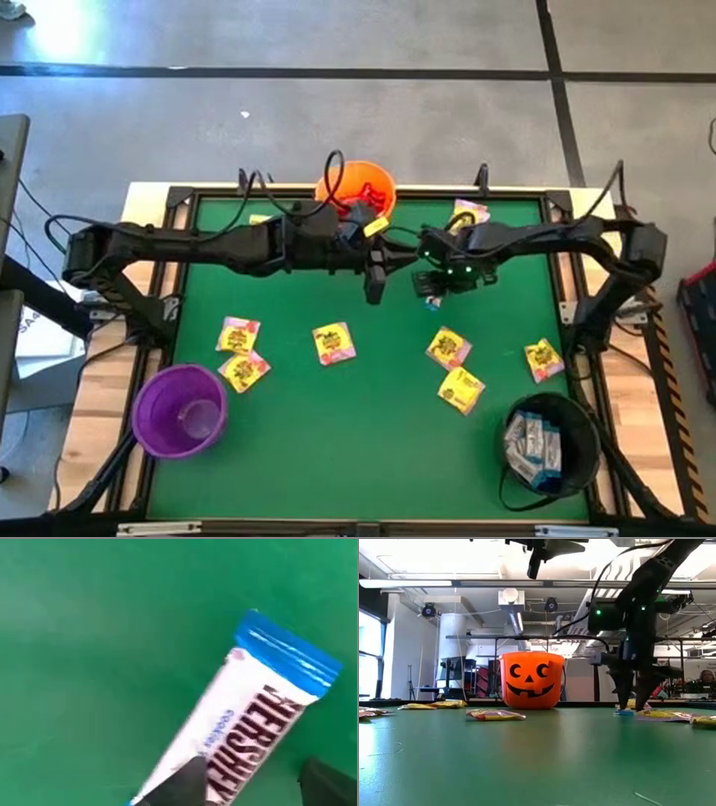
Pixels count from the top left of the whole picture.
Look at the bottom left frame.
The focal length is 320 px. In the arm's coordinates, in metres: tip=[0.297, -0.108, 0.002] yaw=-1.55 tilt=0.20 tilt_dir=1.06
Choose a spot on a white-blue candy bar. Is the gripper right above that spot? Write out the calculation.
White-blue candy bar: at (236, 729)
Where the gripper would land: (257, 769)
Gap right in the picture ≈ -0.006 m
Gap up in the picture ≈ 0.016 m
Picture right, in the arm's axes = (cos(yaw), sin(yaw)) = (cos(-1.55), sin(-1.55)) = (0.021, -1.000)
Picture up, in the arm's axes = (-sin(yaw), cos(yaw)) = (1.000, 0.021)
Move = gap right × picture right + gap up × picture up = -0.006 × (0.021, -1.000) + 0.016 × (1.000, 0.021) = (0.016, 0.006) m
New position = tip + move = (0.297, -0.108) + (0.016, 0.006) = (0.313, -0.102) m
Length of the move = √(0.016² + 0.006²) = 0.017 m
Lined up (within 0.02 m)? 0.017 < 0.02, so yes
